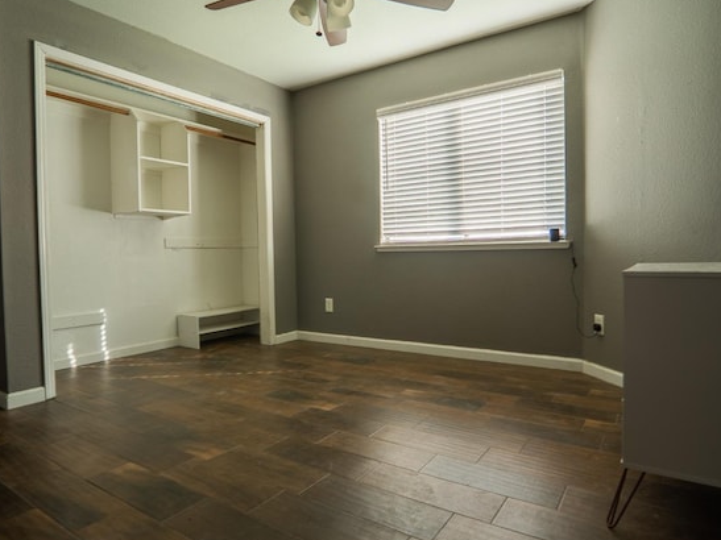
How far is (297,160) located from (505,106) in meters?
2.01

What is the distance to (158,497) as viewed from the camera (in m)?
1.48

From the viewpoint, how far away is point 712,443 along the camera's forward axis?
3.93 ft

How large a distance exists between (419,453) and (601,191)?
2006 millimetres

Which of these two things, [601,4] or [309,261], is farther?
[309,261]

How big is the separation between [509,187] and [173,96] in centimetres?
257

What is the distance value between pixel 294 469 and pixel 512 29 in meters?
3.14

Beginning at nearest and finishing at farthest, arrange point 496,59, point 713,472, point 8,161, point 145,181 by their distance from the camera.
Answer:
point 713,472, point 8,161, point 496,59, point 145,181

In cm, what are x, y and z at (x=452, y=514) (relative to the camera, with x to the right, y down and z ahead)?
(29, 76, 135)

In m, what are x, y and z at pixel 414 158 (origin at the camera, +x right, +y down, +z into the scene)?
(0.45, -0.92, 3.61)

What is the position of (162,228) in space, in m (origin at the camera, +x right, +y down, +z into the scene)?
(-1.80, -0.38, 4.01)

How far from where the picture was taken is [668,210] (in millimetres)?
2272

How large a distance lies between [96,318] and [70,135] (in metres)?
1.43

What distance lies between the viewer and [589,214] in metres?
2.84

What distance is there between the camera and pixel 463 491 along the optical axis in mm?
1481

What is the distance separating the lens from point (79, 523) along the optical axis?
1343 millimetres

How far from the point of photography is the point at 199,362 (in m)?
3.42

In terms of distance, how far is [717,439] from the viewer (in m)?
1.19

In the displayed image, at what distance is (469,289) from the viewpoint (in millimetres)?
3343

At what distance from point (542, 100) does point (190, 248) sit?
331 centimetres

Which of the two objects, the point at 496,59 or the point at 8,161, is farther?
the point at 496,59

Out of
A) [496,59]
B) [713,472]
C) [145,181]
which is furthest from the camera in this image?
[145,181]
